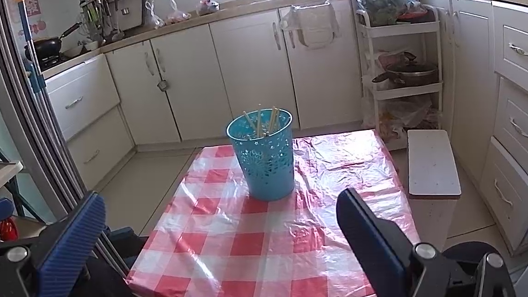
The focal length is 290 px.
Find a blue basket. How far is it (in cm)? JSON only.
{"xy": [266, 160], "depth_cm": 52.4}
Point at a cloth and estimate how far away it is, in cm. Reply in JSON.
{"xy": [225, 256], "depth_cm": 45.5}
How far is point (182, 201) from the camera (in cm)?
63.5
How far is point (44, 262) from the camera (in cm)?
6.5
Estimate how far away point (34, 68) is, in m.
0.67
